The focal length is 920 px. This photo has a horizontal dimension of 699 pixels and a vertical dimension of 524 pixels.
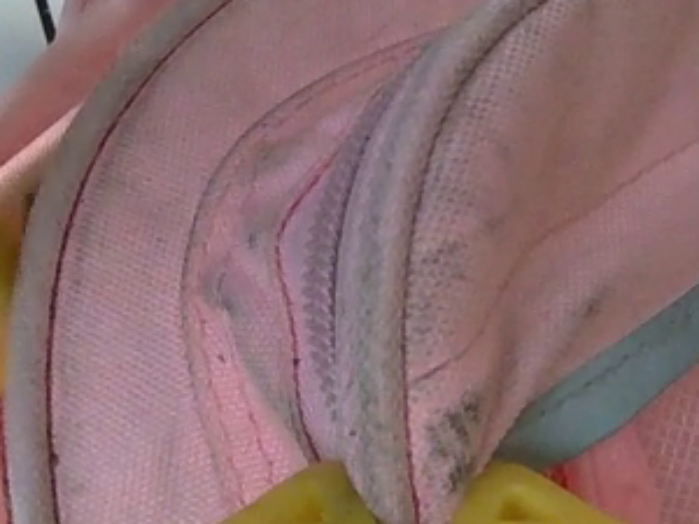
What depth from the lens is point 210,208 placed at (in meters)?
0.11

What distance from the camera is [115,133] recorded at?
11.3cm

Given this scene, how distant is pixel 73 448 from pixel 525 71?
0.211 feet

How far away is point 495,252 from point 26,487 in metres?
0.06

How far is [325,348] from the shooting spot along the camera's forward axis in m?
0.09

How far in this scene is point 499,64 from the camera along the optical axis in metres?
0.10

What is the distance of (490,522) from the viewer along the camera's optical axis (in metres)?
0.08

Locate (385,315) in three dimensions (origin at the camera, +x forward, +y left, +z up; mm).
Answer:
(81, -3, -5)

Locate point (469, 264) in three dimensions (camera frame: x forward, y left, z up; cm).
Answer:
(8.5, -1.1, 0.0)

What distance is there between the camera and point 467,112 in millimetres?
92

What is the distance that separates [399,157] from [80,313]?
43mm

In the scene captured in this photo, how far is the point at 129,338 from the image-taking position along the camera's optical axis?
106mm

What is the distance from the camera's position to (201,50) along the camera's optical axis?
0.12 meters

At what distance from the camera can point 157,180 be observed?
0.11 meters

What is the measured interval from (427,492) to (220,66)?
65mm

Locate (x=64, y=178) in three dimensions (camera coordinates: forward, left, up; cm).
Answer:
(11.0, 3.4, 1.0)
